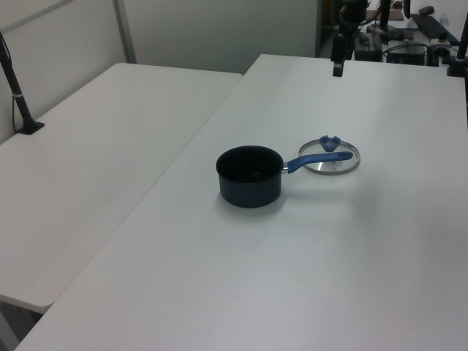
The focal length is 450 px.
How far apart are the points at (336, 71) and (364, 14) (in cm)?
12.9
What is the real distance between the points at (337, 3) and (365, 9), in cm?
6.2
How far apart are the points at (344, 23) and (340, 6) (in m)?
0.04
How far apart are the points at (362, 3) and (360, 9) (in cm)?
1.3
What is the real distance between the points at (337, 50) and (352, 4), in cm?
9.4
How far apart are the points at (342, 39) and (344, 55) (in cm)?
4.7
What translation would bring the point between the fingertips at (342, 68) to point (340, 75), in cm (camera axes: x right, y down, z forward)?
-1.5, 2.6, -4.0
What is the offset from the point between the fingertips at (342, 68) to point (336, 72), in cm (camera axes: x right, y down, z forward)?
-2.4, 2.1, -4.6
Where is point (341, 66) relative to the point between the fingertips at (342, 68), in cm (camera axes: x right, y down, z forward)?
-1.5, 1.0, -5.4
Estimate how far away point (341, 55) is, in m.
0.96
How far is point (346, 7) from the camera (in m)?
0.94
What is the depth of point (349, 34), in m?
0.98
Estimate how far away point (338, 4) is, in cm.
93.3
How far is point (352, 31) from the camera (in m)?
1.00
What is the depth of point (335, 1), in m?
0.95
